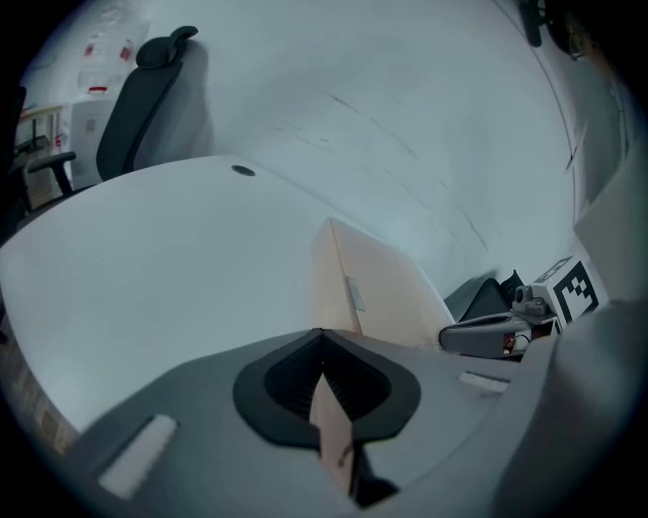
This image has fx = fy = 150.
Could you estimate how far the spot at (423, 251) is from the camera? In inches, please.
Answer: about 24.4 in
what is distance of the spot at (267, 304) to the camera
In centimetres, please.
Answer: about 15.5 cm
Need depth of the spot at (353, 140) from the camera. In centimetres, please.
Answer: about 40.8 cm
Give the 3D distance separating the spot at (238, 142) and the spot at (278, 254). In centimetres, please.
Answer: about 48.9 cm
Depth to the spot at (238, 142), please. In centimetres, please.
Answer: about 41.2 cm
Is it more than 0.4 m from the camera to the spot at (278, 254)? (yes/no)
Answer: no
